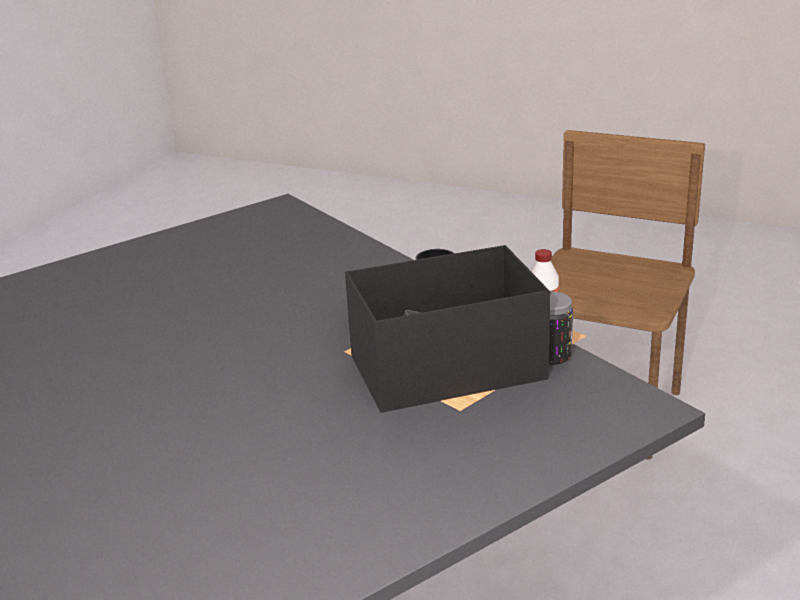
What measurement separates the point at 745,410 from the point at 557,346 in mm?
1726

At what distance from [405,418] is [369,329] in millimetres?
158

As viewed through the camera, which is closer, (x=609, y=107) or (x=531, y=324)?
(x=531, y=324)

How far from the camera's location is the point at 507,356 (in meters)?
1.759

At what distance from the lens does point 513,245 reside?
4522 mm

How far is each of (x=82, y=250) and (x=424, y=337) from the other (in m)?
3.344

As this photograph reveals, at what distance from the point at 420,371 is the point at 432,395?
54mm

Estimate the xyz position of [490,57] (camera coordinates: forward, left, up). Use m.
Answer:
(4.814, -0.415, 1.113)

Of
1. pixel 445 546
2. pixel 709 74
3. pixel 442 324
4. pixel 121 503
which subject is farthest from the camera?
pixel 709 74

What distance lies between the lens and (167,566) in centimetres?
142.4

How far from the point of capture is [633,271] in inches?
125.97

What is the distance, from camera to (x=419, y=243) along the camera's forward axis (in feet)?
15.050

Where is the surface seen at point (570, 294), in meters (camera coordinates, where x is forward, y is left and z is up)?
(3.083, -0.501, 0.016)

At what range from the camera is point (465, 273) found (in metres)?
1.895

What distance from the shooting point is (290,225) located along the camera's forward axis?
2466 millimetres

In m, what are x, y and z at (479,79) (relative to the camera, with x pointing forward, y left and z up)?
(4.885, -0.370, 1.027)

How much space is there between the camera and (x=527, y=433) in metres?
1.663

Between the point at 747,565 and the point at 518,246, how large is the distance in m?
2.070

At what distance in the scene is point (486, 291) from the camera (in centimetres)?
192.5

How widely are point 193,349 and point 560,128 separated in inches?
125.81

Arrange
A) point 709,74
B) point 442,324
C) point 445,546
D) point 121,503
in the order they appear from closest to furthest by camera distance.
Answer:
1. point 445,546
2. point 121,503
3. point 442,324
4. point 709,74

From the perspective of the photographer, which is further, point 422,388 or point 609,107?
point 609,107
